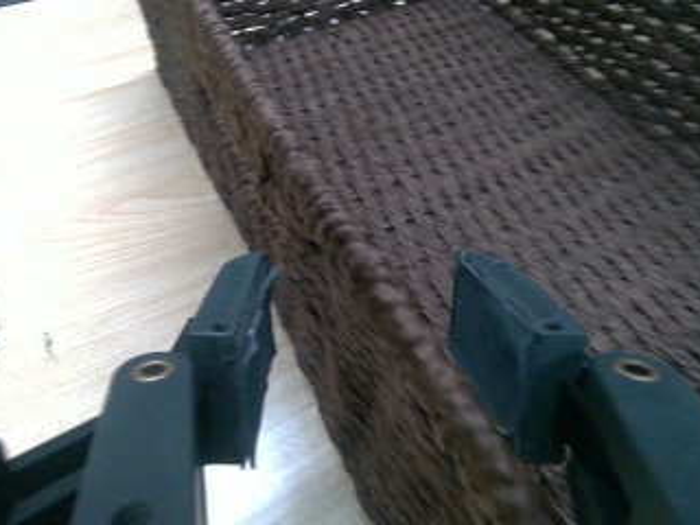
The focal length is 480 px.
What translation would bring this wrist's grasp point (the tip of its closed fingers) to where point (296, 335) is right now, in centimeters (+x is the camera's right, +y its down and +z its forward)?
(-2.2, 2.2, 7.5)

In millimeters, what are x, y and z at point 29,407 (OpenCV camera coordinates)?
(-128, 58, 179)

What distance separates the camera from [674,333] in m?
0.219

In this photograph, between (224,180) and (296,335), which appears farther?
(224,180)

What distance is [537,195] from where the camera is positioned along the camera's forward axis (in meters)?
0.257

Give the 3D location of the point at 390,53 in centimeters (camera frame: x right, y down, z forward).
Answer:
(2.6, -13.9, 31.8)

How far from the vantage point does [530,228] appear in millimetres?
244

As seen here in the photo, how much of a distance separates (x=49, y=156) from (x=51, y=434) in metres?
0.162

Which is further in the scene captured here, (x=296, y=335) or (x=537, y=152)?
(x=537, y=152)

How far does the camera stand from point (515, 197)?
0.255 metres

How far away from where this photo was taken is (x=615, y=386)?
0.066 metres

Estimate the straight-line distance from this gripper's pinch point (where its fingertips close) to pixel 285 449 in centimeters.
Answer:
9.6

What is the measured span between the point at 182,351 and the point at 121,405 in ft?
0.047

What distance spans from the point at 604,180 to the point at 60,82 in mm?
336

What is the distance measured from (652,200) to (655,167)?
0.026 m

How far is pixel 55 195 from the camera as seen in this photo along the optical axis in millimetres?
241

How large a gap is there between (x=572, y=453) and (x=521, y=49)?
322 mm

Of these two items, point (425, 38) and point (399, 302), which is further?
point (425, 38)

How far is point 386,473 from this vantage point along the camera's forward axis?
136mm

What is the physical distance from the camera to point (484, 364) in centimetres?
9.1

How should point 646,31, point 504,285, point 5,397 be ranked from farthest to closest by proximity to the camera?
point 646,31, point 5,397, point 504,285

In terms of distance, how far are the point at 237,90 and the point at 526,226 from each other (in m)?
0.164

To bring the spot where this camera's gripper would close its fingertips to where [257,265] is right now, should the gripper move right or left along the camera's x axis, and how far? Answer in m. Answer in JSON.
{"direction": "left", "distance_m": 0.020}

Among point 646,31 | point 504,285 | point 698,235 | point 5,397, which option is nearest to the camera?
point 504,285

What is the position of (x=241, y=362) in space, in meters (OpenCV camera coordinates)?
(-0.017, 0.015, 0.073)

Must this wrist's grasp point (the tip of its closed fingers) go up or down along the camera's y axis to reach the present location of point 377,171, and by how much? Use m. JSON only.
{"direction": "up", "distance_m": 0.056}

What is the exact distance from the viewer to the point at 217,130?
194mm
